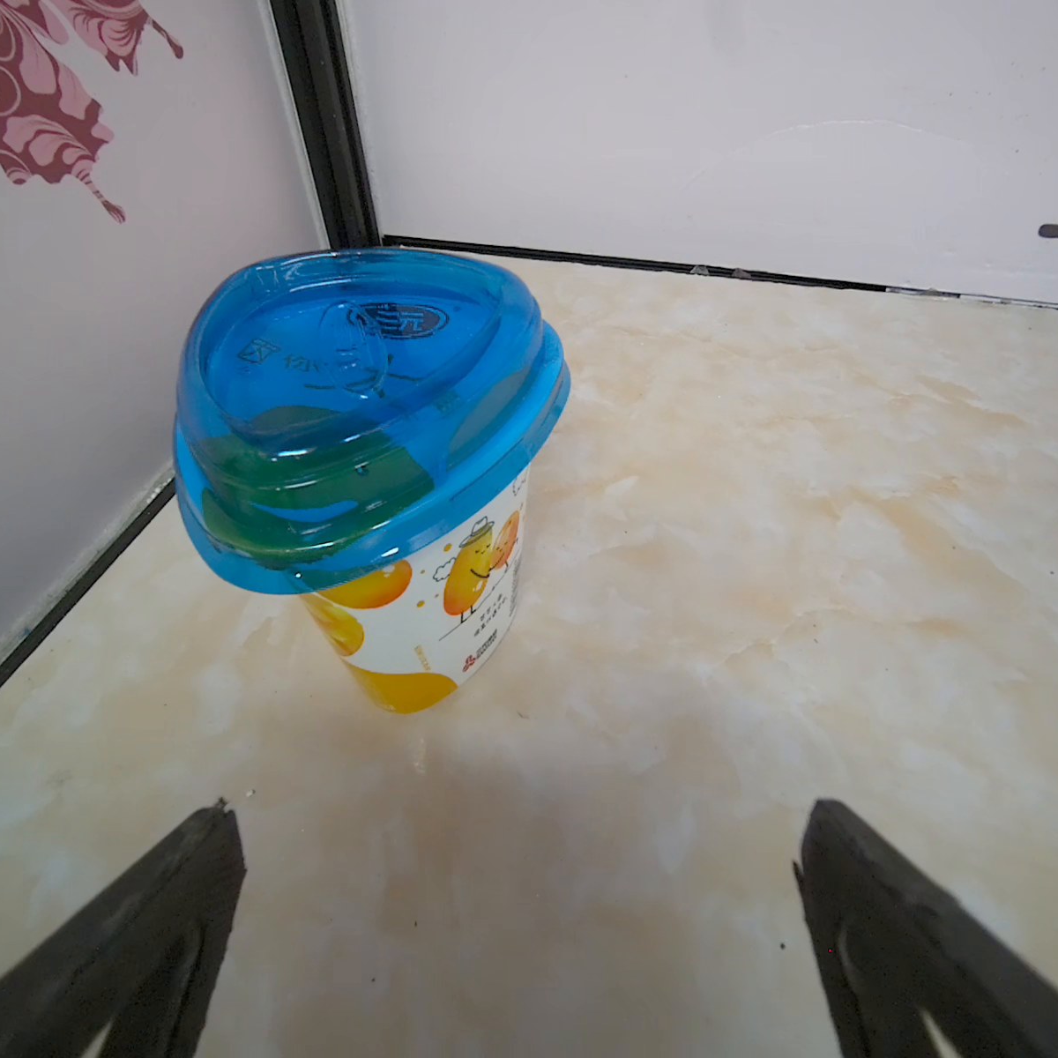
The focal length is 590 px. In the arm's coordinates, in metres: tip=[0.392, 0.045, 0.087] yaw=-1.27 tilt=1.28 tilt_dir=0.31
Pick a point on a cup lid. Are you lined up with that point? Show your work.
Cup lid: at (361, 404)
Going straight down, the gripper lands at: (517, 956)
Offset right in the image ~ -0.028 m
Offset up in the image ~ 0.065 m
Image right, in the arm's axes = (cos(yaw), sin(yaw)) = (cos(-1.27), sin(-1.27)) = (0.296, -0.955)
Image up, in the arm's axes = (-sin(yaw), cos(yaw)) = (0.955, 0.296)
Move = offset right * image right + offset up * image up = -0.028 * (0.296, -0.955) + 0.065 * (0.955, 0.296) = (0.054, 0.046) m
Goal = tip + move = (0.392, 0.045) + (0.054, 0.046) = (0.446, 0.091) m
Distance to move = sqrt(0.054**2 + 0.046**2) = 0.071 m
Lined up (within 0.02 m)? 0.071 >= 0.02, so no
